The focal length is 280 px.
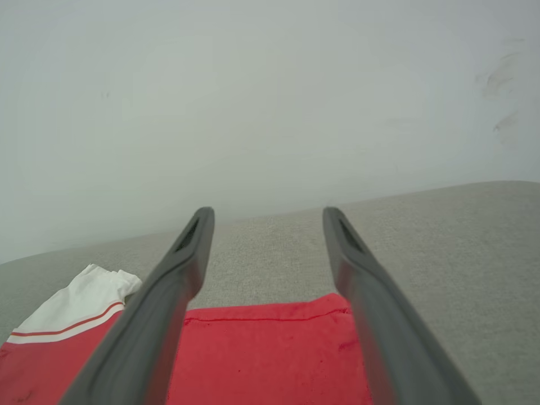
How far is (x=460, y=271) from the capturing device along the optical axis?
0.884 feet

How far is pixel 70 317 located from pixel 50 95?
0.488 m

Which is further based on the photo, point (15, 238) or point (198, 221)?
point (15, 238)

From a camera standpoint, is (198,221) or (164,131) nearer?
(198,221)

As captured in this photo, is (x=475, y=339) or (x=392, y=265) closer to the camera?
(x=475, y=339)

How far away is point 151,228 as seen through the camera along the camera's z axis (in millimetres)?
712

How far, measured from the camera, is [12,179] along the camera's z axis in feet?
2.227

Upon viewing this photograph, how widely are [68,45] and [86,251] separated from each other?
402 millimetres

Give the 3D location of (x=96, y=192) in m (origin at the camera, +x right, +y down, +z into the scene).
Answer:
(-0.434, -0.026, 0.673)

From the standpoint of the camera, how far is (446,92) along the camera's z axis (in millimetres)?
502

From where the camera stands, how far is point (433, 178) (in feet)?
1.922

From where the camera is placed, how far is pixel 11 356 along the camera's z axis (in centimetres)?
30.1

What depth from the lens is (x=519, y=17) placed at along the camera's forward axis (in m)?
0.434

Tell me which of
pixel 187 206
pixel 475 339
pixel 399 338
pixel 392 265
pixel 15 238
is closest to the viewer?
pixel 399 338

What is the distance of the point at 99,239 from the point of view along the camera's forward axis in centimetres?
75.2

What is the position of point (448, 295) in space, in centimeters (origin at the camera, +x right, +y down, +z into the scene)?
(16.2, 8.4, 25.1)

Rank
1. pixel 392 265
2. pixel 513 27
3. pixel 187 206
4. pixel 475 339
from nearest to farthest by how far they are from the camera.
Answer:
pixel 475 339, pixel 392 265, pixel 513 27, pixel 187 206

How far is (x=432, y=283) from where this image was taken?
0.869ft

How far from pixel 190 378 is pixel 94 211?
62.5 centimetres

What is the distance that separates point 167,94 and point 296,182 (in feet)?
1.061

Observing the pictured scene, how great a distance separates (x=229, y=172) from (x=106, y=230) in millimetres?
398

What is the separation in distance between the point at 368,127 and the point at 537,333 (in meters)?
0.422

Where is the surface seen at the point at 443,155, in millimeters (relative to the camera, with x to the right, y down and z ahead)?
(353, -96, 560)
